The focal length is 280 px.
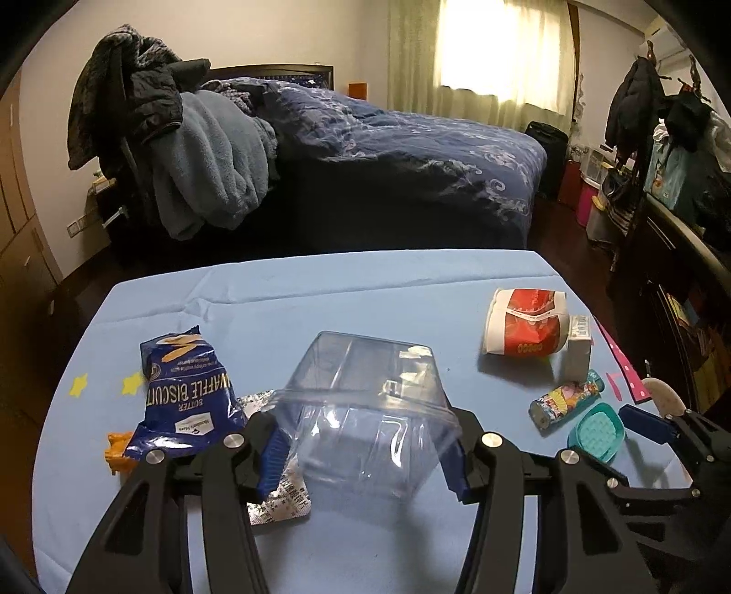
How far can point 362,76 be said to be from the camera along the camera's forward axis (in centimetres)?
235.7

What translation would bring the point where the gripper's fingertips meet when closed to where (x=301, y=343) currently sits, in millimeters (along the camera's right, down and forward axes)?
(-44, -13, 74)

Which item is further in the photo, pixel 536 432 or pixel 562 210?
pixel 562 210

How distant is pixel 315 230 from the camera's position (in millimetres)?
765

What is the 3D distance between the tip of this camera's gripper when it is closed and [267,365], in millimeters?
88

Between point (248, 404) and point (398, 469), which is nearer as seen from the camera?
point (398, 469)

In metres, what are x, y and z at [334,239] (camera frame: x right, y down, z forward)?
(-0.071, -0.205, 0.744)

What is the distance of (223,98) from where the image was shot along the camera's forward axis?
48.1 cm

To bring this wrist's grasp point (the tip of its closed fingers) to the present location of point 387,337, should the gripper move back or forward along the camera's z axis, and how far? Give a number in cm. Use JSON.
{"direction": "forward", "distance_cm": 8.1}

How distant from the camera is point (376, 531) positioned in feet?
0.366

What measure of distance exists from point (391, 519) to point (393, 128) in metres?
0.825

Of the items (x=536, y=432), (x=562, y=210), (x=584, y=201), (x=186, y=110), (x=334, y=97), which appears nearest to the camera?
(x=536, y=432)

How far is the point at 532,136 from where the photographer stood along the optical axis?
1834 mm

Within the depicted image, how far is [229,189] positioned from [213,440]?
49.9 cm

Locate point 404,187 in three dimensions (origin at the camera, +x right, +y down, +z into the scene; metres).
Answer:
(0.092, -0.268, 0.543)

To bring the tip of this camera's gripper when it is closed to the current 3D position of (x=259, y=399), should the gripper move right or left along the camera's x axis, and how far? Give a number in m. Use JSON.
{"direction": "left", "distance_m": 0.063}

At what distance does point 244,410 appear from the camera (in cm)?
15.1

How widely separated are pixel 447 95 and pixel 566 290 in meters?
3.175

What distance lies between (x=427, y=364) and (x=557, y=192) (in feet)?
9.603

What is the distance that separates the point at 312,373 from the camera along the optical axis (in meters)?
0.098

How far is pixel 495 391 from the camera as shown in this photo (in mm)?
174

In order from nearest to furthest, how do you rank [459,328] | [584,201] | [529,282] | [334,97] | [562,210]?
[459,328], [529,282], [334,97], [584,201], [562,210]

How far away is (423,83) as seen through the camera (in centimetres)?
230.1

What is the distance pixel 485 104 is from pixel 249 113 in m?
2.739

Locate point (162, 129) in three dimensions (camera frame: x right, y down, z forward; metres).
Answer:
(-0.381, -0.355, 0.346)

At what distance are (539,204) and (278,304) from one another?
2.602 m

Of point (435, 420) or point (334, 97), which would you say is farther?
point (334, 97)
